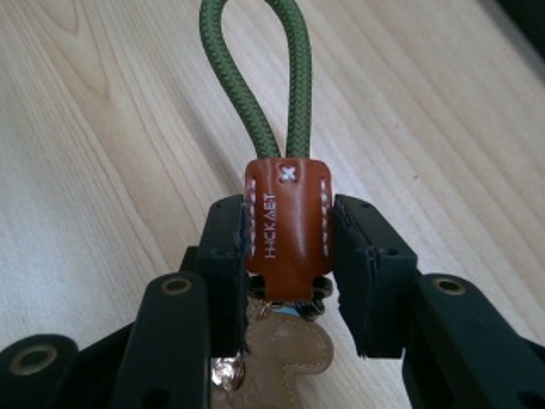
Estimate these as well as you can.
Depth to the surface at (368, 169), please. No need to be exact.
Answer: 16 cm
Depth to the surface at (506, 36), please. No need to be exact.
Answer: 18 cm
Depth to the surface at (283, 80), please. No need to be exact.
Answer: 17 cm
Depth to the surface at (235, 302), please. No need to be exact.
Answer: 7 cm
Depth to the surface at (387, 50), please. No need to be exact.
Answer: 17 cm
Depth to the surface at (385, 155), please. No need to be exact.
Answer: 16 cm
